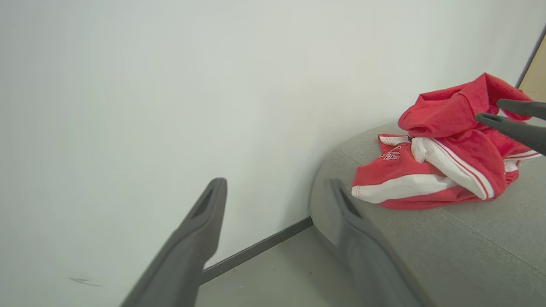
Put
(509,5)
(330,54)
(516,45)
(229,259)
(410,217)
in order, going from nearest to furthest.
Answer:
(410,217) → (330,54) → (229,259) → (509,5) → (516,45)

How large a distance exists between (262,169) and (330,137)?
0.21m

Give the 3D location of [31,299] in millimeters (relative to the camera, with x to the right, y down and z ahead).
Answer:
(-404, 243, 381)

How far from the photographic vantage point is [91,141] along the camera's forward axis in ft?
1.12

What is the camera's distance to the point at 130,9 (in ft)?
0.98

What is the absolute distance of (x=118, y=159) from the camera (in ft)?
1.22

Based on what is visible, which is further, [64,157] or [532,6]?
[532,6]

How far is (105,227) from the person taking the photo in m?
0.41

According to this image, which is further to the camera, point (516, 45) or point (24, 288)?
point (516, 45)

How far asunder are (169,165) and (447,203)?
0.47 m

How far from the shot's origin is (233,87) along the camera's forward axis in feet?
1.39

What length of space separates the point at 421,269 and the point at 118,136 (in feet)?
1.75

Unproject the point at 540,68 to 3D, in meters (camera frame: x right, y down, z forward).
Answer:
(1.521, -0.493, 1.280)

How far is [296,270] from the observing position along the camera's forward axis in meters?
0.66

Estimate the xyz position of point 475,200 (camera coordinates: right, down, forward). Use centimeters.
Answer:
(32.7, 7.6, 37.0)

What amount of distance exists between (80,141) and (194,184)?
0.19 metres

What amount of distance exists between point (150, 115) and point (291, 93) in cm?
26.4

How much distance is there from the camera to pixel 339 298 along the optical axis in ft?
1.94

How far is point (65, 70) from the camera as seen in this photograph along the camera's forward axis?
0.963 feet

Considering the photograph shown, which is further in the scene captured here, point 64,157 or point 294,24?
point 294,24

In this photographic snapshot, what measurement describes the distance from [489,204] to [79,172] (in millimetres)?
624

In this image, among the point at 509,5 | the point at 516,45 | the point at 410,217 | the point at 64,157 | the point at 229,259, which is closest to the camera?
the point at 64,157

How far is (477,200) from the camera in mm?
370
